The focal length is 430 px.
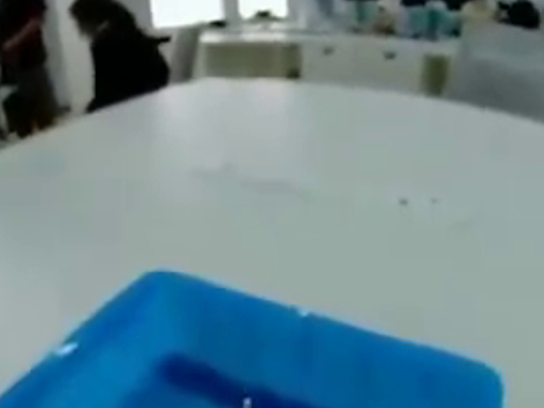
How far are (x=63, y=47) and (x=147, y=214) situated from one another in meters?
3.98

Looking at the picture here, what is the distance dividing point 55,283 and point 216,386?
0.17 metres

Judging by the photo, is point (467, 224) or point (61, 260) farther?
point (467, 224)

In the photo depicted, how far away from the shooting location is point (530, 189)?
1.438 ft

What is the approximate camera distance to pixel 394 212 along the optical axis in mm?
379

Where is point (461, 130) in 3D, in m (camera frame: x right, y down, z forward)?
(0.306, -0.125, 0.643)

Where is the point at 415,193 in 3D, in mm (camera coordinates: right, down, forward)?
(144, -13, 418)

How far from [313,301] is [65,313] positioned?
165 mm

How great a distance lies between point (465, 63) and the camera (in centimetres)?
131.0

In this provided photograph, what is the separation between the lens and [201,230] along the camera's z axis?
354 mm

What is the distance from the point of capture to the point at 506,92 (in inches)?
50.55

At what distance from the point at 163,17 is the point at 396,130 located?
4905mm

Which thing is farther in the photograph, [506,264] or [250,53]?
[250,53]

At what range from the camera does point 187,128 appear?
653 mm

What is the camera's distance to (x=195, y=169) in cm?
48.8

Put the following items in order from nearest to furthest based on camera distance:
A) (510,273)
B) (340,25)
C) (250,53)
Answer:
(510,273) < (250,53) < (340,25)

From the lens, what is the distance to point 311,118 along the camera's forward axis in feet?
2.23

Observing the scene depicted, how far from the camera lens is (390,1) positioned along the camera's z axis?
16.007ft

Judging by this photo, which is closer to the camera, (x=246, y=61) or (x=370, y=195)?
(x=370, y=195)

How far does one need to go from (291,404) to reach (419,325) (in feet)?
0.33

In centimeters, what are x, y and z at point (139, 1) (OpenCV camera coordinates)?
(-122.0, -201.5, 371.0)

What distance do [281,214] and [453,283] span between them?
16.2 cm

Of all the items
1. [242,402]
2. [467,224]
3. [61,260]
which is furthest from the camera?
[467,224]
